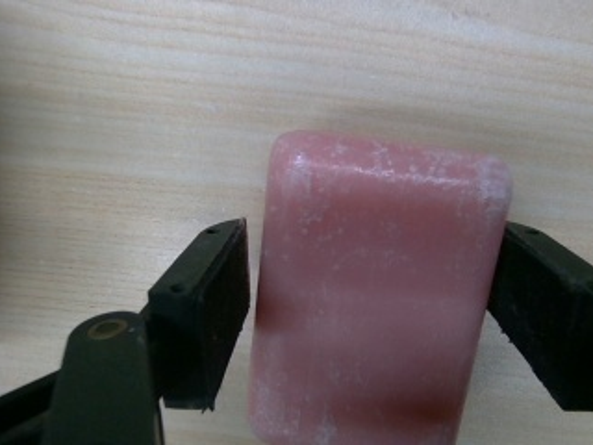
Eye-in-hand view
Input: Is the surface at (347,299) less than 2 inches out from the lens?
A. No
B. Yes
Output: A. No
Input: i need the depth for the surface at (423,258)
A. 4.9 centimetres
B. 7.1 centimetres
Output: B. 7.1 centimetres
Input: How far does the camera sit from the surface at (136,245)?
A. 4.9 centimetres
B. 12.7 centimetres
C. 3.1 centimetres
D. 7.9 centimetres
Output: B. 12.7 centimetres
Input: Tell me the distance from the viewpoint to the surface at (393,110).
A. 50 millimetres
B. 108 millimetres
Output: B. 108 millimetres
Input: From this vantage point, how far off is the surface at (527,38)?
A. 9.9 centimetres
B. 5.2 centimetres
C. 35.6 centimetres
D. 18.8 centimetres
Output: A. 9.9 centimetres
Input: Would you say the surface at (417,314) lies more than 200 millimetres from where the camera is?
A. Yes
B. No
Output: B. No
